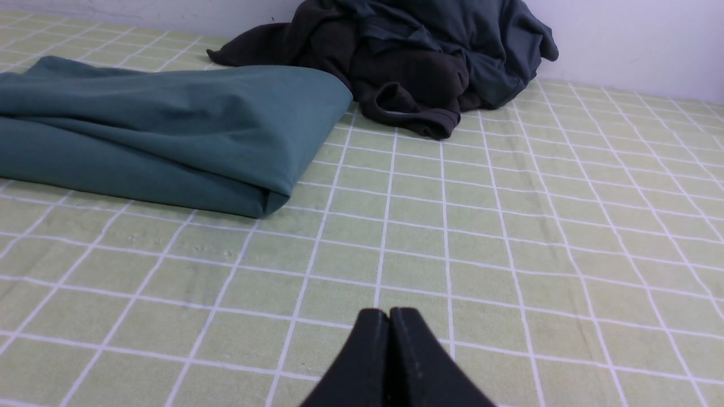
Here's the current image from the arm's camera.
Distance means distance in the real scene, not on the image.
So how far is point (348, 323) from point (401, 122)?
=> approx. 28.3 centimetres
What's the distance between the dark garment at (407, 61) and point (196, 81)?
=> approx. 22.4 centimetres
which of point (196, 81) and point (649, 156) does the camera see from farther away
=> point (649, 156)
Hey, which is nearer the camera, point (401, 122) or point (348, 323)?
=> point (348, 323)
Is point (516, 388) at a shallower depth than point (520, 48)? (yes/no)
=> yes
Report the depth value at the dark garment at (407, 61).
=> approx. 55.7 centimetres
